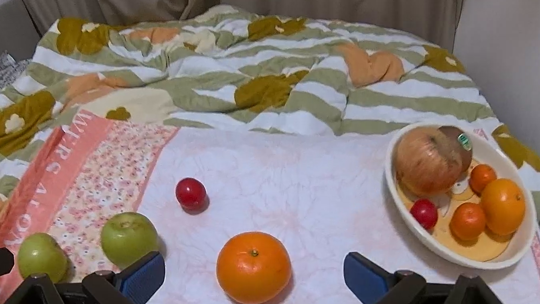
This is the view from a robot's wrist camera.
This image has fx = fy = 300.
Does the orange at (254, 264) have a width smaller than 4 centimeters? True or false? Answer: false
Imagine someone sliding the orange at (254, 264) over to the kiwi. Right or left, in the image? Answer: right
Is the orange at (254, 264) found to the left or right of the red tomato at (424, 210) in this wrist-cam image? Answer: left
